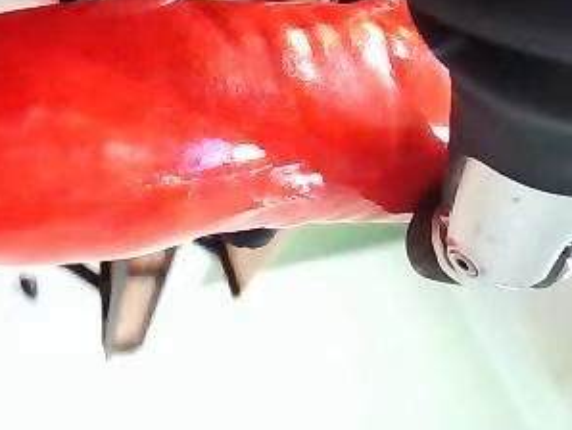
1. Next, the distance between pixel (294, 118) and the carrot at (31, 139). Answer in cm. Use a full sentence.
The distance from pixel (294, 118) to the carrot at (31, 139) is 4.6 centimetres.
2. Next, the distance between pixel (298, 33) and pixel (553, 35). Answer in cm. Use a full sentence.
The distance from pixel (298, 33) to pixel (553, 35) is 5.4 centimetres.
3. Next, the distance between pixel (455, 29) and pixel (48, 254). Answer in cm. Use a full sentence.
The distance from pixel (455, 29) to pixel (48, 254) is 7.3 centimetres.
